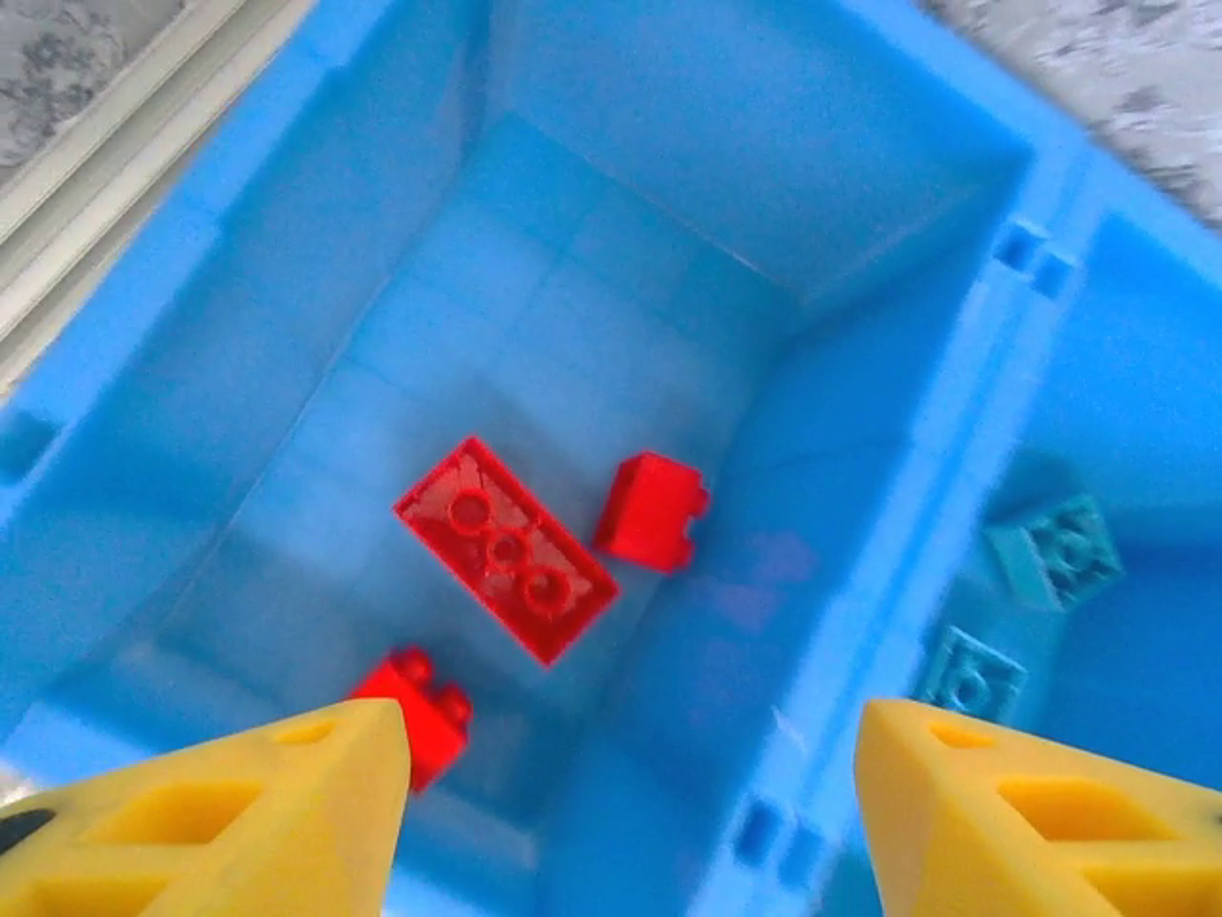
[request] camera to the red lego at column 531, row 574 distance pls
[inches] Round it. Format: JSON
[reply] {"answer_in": 9}
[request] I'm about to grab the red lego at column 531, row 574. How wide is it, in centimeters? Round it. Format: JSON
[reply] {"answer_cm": 3}
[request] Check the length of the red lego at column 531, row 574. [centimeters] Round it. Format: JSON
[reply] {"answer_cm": 6}
